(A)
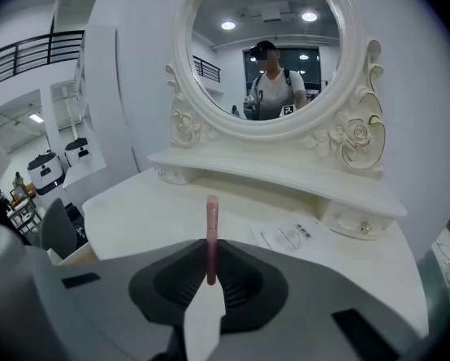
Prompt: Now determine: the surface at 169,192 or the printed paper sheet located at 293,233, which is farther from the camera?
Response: The surface at 169,192

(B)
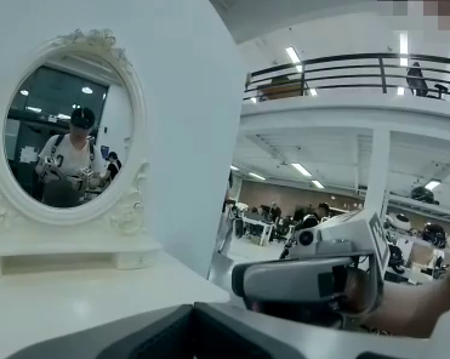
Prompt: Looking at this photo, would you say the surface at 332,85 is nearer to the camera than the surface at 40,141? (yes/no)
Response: No

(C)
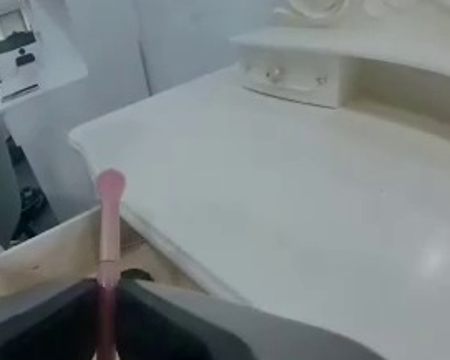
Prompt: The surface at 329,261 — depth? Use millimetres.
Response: Around 185 mm

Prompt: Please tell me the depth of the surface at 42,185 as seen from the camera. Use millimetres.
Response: Around 812 mm

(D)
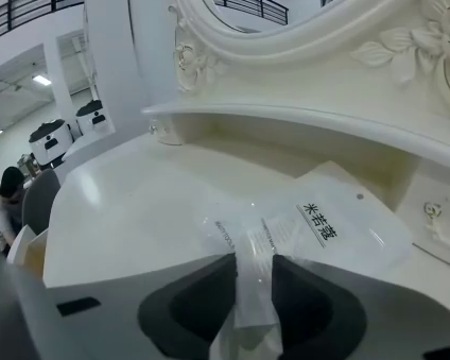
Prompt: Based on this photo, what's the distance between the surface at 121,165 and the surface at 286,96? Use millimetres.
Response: Around 378 mm

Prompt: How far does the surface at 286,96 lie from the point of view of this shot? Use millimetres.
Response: Around 214 mm

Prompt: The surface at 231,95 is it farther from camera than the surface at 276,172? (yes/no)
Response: Yes

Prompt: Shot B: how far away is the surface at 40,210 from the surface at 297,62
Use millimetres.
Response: Around 3959 mm

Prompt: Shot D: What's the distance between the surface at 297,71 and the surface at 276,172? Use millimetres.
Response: Around 150 mm

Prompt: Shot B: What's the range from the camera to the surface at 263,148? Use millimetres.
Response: Around 4244 mm

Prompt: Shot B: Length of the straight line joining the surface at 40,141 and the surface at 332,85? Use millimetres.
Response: Around 3555 mm

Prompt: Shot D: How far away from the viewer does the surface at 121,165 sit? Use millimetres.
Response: Around 358 mm

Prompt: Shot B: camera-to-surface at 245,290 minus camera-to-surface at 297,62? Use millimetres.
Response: Around -2991 mm

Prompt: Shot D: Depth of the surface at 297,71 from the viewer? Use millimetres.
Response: Around 184 mm

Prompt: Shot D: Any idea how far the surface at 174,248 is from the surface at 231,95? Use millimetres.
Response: Around 292 mm

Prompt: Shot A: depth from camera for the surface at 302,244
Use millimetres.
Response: Around 196 mm

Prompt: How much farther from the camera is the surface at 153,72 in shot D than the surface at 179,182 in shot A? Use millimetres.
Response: 323 mm

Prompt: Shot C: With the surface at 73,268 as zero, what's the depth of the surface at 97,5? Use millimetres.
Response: Around 392 mm

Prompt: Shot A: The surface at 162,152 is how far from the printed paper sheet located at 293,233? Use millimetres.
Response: Around 489 mm

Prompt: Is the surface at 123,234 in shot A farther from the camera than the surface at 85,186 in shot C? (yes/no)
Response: No

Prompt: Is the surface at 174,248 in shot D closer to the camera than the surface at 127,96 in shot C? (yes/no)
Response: Yes

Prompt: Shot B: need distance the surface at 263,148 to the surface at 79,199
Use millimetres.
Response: Around 4034 mm

